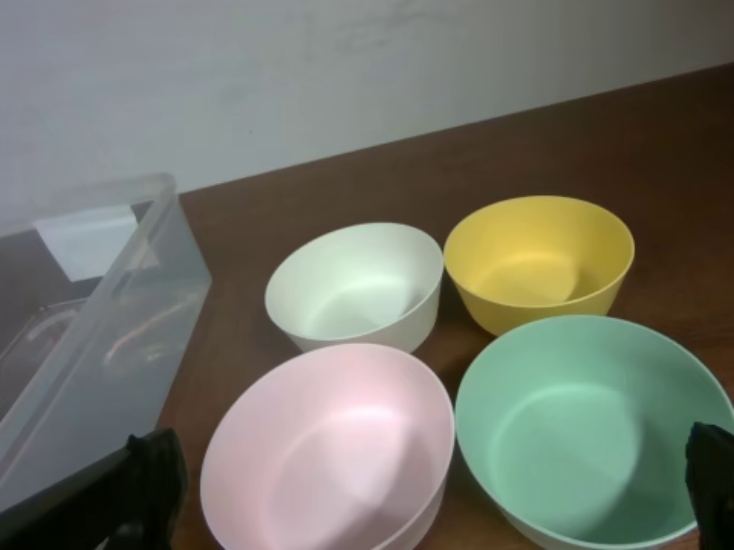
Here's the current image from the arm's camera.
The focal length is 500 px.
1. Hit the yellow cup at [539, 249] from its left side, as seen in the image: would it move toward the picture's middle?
no
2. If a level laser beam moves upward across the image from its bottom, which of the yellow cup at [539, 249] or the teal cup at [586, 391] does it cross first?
the teal cup
